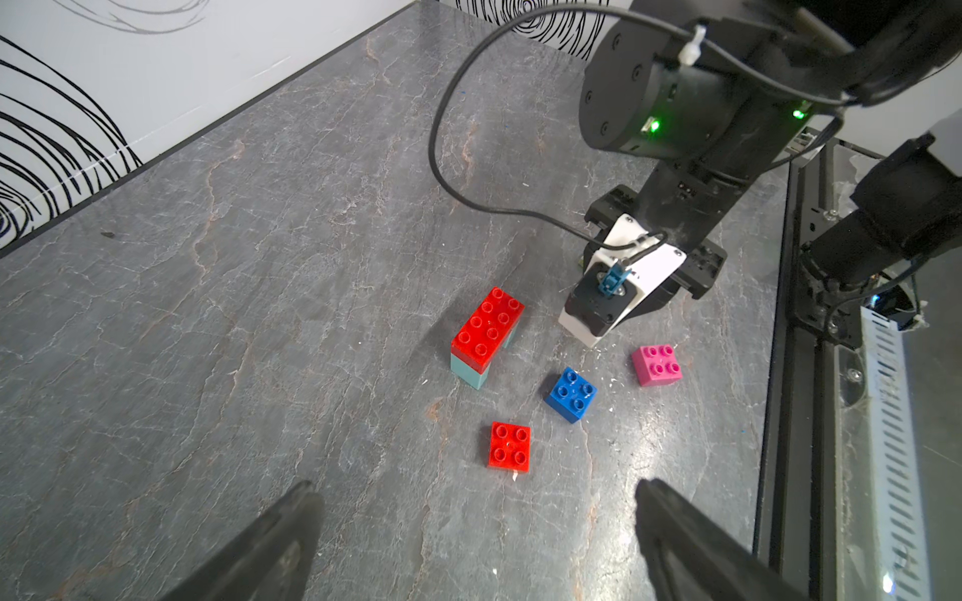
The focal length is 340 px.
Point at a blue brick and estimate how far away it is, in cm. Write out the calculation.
Position in the image: (569, 399)
Edges: (558, 412), (584, 379)
Size in pixels = √((584 - 558)² + (412 - 379)²) = 42 px
Actual size ≈ 3.6 cm
Distance = focal length · actual size / size in pixels = 340 · 3.6 / 42 = 29.1 cm
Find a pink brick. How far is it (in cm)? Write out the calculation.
Position in the image: (656, 361)
Edges: (636, 371), (676, 359)
Size in pixels = √((676 - 636)² + (371 - 359)²) = 42 px
Actual size ≈ 3.8 cm
Distance = focal length · actual size / size in pixels = 340 · 3.8 / 42 = 30.8 cm
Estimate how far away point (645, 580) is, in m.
0.250
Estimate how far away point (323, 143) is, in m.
0.442
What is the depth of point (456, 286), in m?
0.357
